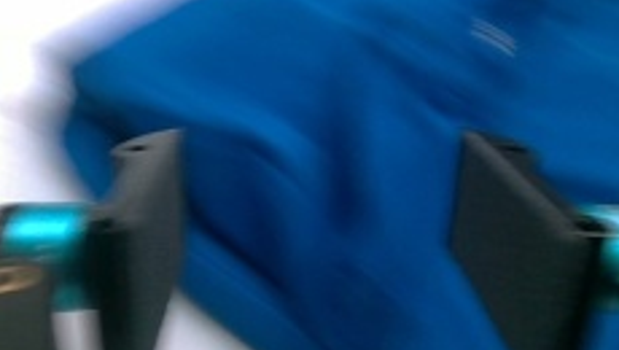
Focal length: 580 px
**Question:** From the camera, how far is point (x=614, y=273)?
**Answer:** 0.081 metres or so.

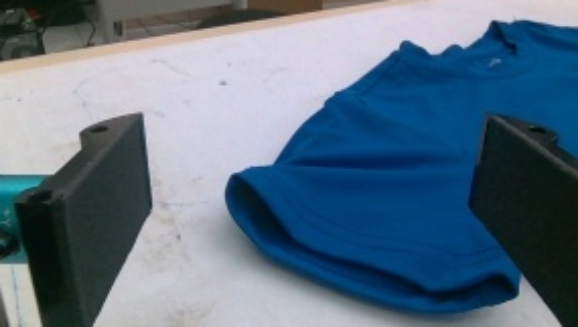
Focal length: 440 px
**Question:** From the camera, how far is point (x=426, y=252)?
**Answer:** 0.176 metres or so.

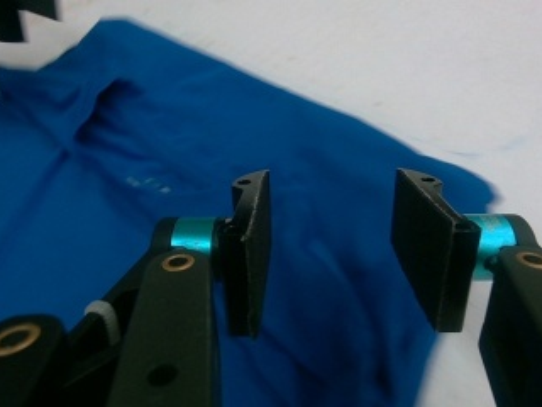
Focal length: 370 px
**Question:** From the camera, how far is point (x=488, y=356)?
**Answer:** 0.070 metres or so.

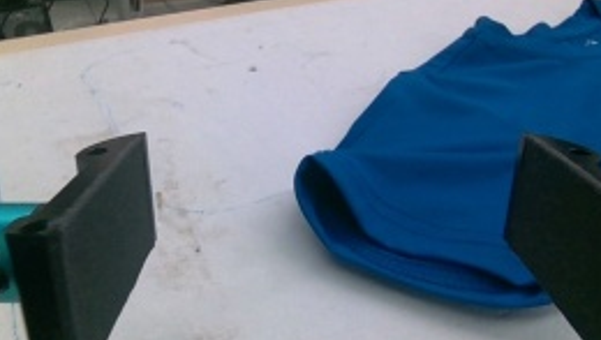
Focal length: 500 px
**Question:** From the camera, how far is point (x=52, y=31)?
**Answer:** 1.431 metres or so.

